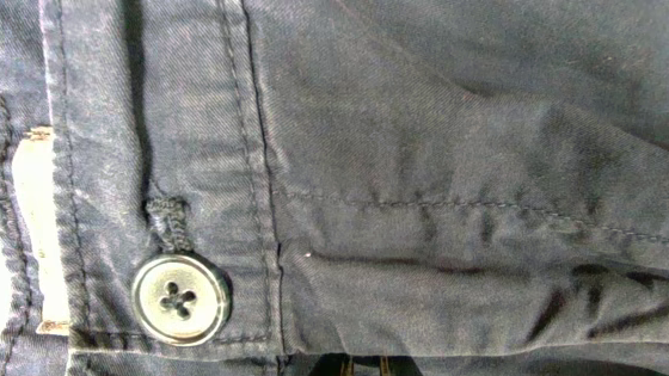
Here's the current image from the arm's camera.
Is the button on the gripper's right or left side?
left
Find the distance between the button and the camera.
about 6.8cm
Should the arm shift up or down, in the image from its camera, to be aimed at the button?
up
